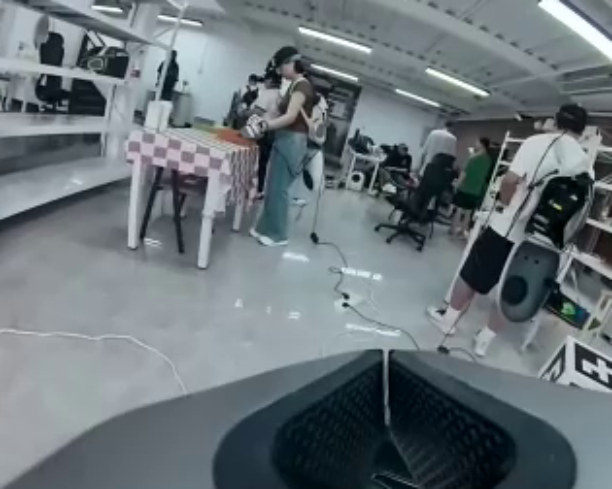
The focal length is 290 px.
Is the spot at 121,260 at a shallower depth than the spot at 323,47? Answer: Yes.
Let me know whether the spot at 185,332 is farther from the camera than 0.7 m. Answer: Yes.
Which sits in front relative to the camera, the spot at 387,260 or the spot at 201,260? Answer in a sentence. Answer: In the comparison between the spot at 387,260 and the spot at 201,260, the closer to the camera is the spot at 201,260.
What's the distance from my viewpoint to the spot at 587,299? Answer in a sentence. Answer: The distance between the lens and the spot at 587,299 is 2.28 m.
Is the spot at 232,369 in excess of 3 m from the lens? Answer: No.
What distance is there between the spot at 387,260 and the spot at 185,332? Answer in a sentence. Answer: The vector from the spot at 387,260 to the spot at 185,332 has a length of 1.89 m.
